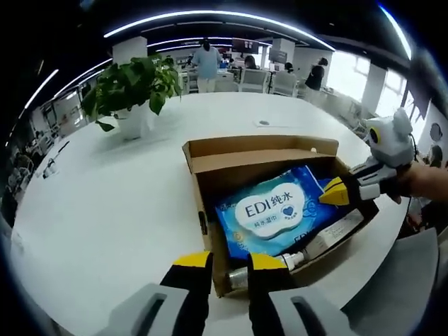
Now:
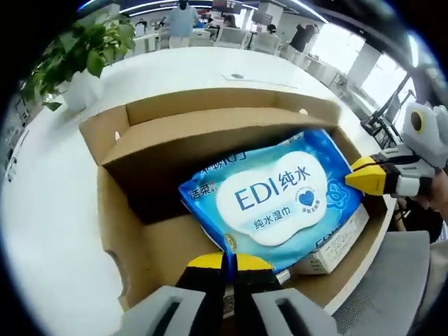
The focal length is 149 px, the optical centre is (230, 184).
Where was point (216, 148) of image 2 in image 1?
[257, 174]
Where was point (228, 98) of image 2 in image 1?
[260, 143]
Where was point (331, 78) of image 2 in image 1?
[348, 109]
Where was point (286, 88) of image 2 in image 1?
[305, 130]
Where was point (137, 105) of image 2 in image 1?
[196, 143]
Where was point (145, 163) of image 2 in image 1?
[217, 178]
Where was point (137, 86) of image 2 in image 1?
[185, 126]
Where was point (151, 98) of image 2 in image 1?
[207, 140]
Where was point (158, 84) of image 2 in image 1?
[203, 127]
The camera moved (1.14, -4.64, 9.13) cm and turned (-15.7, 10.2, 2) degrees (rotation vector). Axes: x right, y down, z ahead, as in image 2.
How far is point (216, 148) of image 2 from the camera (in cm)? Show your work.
In image 1: (257, 174)
Lens distortion: small
With the camera's turn undone = (257, 174) rotated by (15.7, -10.2, -2) degrees = (230, 131)
Parallax in y = 131 - 148 = -17 px
Pixels from centre = 131 - 184 = -53 px
Depth = (focal length * move down - pixels from centre * move ahead) / parallax = (149 * (-4.64) - (-53) * 9.13) / (-17) = (-691.36 - (-483.89)) / (-17) = -207.47 / (-17) = 12.2 cm
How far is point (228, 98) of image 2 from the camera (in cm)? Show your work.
In image 1: (260, 143)
Lens distortion: too large to triangulate
Depth by eye ≈ 23.6 cm
